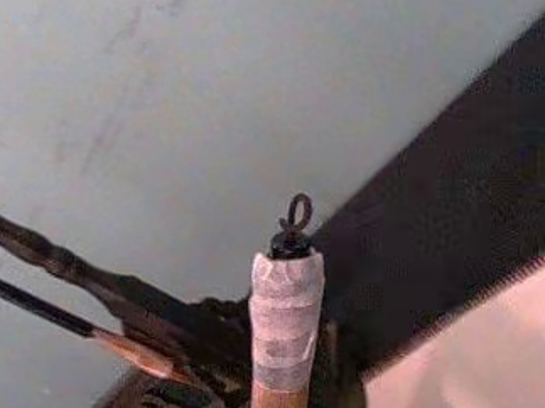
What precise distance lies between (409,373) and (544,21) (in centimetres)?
20.0

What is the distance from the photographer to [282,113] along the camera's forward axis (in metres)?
0.420

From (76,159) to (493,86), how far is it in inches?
10.59

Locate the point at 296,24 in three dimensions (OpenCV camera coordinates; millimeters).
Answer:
(13, -102, 381)

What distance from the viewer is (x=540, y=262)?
0.887 feet

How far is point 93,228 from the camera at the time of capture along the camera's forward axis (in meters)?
0.493

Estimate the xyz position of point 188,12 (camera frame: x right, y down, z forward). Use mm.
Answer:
(-48, -109, 380)

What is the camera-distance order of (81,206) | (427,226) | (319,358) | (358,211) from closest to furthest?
(319,358) → (427,226) → (358,211) → (81,206)

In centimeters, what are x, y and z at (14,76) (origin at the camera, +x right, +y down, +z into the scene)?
(-16.2, -8.0, 41.2)

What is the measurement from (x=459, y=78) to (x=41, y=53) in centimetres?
25.1

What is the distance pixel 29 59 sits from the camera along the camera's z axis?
0.403 metres

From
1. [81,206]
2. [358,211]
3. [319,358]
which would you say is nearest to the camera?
[319,358]

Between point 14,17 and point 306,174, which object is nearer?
point 14,17

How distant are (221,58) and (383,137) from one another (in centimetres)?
11.4

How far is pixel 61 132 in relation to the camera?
1.433ft

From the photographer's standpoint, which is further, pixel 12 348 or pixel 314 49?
pixel 12 348

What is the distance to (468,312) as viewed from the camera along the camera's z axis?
0.293m

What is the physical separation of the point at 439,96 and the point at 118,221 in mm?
241

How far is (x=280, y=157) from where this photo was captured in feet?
1.452

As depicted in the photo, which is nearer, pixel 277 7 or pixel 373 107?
pixel 277 7

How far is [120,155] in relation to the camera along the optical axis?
0.448m

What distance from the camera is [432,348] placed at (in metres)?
0.301

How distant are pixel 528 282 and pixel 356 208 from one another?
17.5 cm
